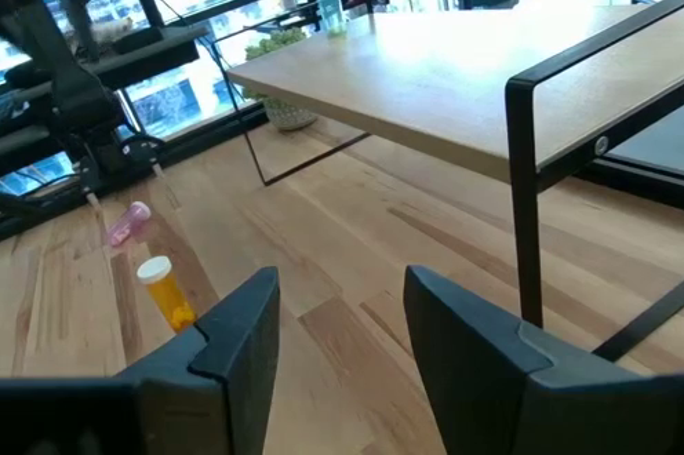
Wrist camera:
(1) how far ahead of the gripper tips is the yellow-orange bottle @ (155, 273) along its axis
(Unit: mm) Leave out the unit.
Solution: 205
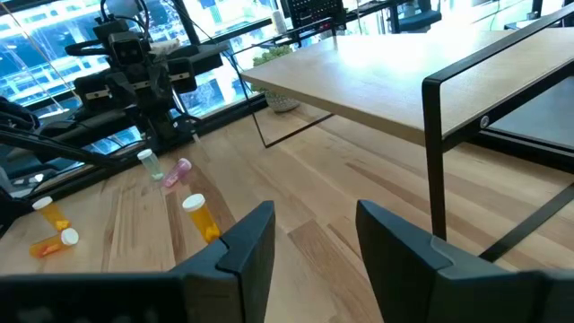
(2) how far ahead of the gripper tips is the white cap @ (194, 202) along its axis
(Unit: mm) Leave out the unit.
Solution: 211
